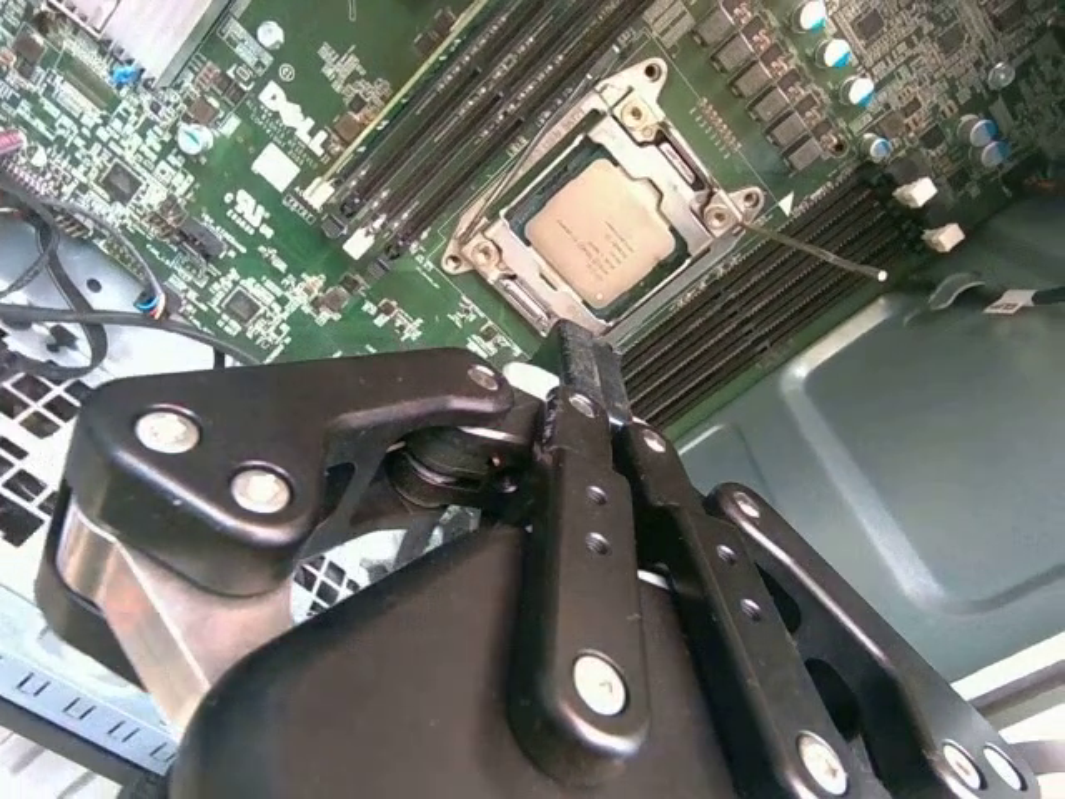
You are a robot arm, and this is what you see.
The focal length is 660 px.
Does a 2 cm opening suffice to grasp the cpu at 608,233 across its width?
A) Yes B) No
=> B)
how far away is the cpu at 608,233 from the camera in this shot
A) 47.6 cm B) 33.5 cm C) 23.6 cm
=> C)
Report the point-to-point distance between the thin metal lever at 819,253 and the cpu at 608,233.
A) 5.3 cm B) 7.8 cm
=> B)
